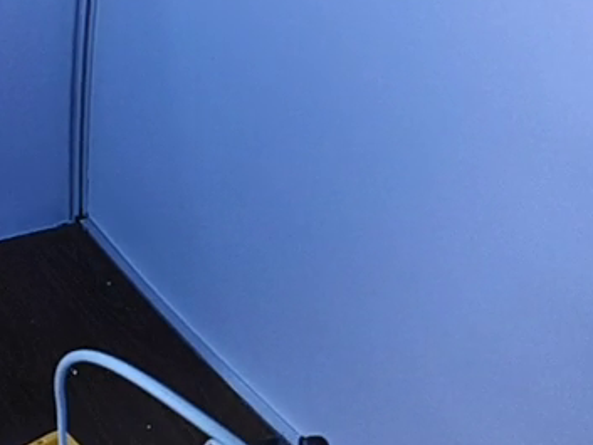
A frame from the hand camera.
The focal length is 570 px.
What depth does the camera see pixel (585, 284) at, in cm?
42.6 centimeters
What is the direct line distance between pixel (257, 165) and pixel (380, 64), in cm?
22.0 centimeters
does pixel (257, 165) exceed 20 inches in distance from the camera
yes
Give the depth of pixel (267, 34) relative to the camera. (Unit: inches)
24.3 inches
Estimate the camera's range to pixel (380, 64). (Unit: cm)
52.0 centimeters
